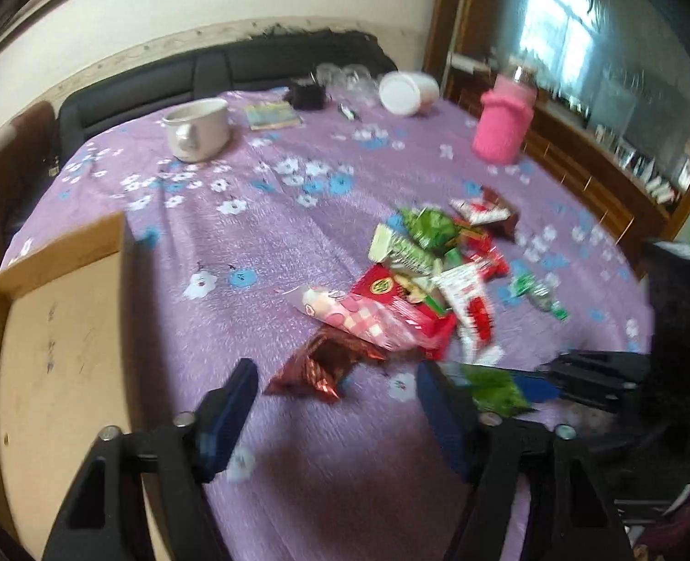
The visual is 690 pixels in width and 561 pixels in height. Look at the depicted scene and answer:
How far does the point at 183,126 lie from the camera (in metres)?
0.237

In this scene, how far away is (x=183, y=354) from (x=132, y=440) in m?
0.098

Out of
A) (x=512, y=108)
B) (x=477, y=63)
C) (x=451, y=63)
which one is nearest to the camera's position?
(x=512, y=108)

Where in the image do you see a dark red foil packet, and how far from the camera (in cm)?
[321,368], 13.5 cm

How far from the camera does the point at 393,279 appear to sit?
0.565ft

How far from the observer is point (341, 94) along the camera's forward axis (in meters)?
0.458

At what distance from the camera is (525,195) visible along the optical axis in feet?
1.058

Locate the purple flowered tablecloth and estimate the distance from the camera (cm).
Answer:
[258, 234], 21.9 cm

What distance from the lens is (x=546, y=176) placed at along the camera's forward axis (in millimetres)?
379

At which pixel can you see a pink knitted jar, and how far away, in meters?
(502, 120), 0.321 meters

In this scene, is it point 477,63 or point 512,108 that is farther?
point 477,63

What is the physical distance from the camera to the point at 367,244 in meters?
0.224

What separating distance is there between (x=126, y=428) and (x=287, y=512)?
103mm

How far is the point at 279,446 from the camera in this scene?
127 millimetres

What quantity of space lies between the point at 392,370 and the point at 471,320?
5.6cm

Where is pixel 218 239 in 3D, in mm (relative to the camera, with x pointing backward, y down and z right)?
(-211, -33, -102)

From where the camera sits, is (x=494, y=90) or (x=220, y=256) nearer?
(x=220, y=256)

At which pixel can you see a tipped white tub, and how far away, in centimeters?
(407, 92), 40.6 centimeters

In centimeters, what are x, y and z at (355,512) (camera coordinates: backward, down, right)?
(-10.7, 11.7, 0.6)

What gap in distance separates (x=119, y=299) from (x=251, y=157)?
0.222 m

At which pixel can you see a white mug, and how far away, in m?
[199, 129], 0.255 m

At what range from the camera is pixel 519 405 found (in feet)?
0.398

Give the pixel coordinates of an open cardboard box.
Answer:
(61, 344)
